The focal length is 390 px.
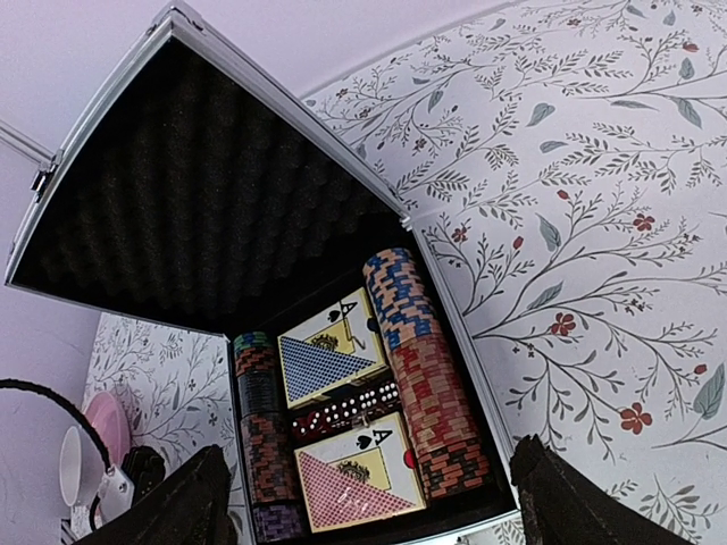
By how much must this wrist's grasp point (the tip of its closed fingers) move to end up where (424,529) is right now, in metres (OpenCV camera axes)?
(0.032, 0.095, 0.090)

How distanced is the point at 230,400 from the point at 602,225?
1.187 ft

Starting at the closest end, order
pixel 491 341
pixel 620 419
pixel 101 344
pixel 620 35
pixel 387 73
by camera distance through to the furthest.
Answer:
pixel 620 419, pixel 491 341, pixel 620 35, pixel 387 73, pixel 101 344

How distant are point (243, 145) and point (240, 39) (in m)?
0.395

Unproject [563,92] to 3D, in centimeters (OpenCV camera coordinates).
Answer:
(17.5, -15.6, 28.6)

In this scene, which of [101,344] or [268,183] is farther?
[101,344]

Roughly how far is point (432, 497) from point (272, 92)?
0.219 m

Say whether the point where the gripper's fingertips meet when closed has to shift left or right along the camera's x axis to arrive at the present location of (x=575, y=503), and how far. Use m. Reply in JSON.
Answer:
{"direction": "right", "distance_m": 0.040}

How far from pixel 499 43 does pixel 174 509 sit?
0.452m

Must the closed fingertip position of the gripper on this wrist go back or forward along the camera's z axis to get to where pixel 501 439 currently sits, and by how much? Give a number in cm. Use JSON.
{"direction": "forward", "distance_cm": 9.3}

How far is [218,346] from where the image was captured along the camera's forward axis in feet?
1.312

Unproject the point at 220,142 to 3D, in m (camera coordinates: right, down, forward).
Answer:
(-0.073, -0.065, 0.180)

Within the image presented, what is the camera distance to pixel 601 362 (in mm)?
198

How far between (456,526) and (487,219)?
0.694 ft

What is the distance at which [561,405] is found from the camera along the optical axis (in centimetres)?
20.2

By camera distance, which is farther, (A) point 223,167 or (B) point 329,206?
(B) point 329,206

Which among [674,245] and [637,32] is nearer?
[674,245]

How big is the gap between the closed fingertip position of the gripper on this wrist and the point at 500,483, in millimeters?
127

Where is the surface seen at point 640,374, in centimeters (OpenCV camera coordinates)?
(16.1, 6.1, 18.1)

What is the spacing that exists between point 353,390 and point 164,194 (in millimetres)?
181

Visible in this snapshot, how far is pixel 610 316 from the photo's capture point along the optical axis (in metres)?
0.205

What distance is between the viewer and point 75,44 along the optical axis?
0.420m

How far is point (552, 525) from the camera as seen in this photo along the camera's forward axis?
0.240 ft

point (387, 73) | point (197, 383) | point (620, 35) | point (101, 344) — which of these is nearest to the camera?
point (620, 35)

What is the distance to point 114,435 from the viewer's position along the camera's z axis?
0.442 m

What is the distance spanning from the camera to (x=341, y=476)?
23.3cm

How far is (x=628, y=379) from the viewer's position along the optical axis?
0.604ft
